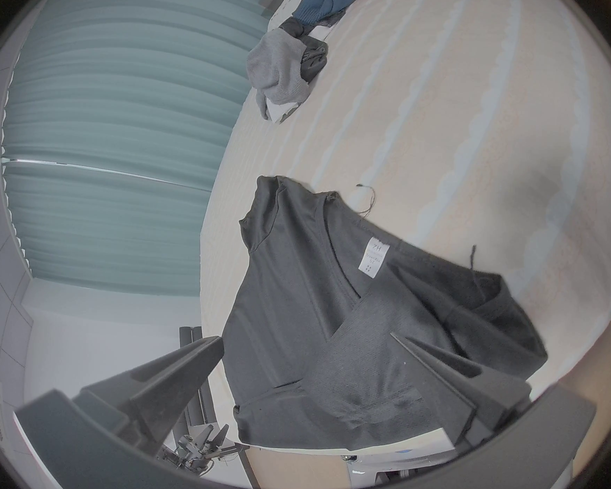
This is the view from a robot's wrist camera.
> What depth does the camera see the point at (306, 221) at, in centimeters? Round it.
The camera is 22 cm from the point at (306, 221).
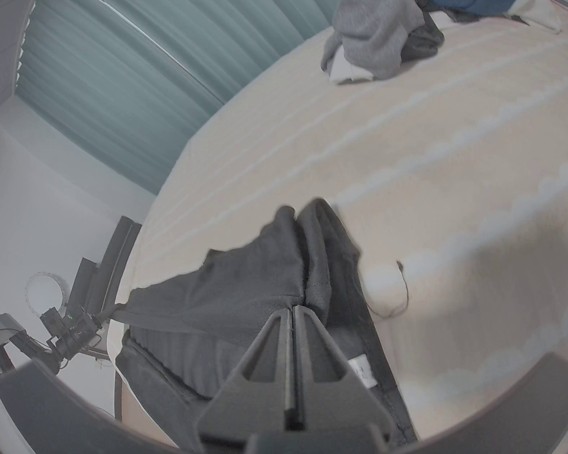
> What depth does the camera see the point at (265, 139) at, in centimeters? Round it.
The camera is 32 cm from the point at (265, 139).
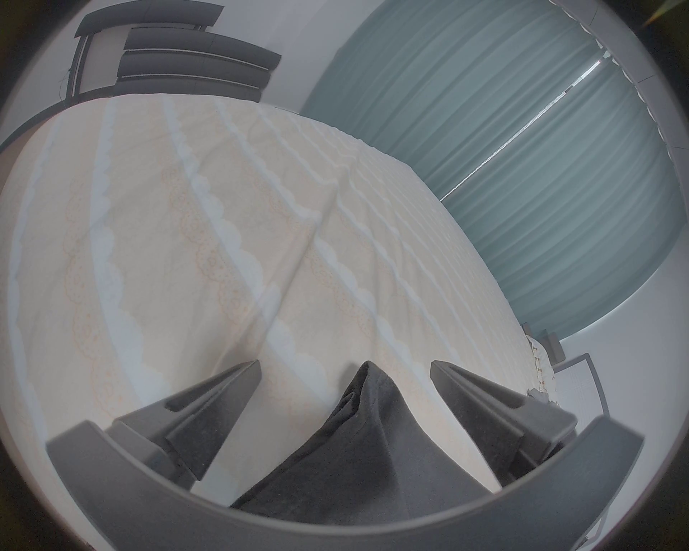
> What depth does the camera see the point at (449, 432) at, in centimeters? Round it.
The camera is 14 cm from the point at (449, 432).
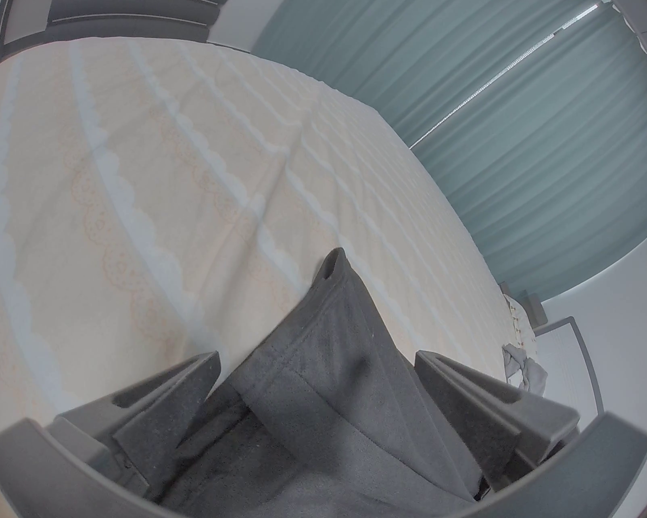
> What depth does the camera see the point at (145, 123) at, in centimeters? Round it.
The camera is 11 cm from the point at (145, 123).
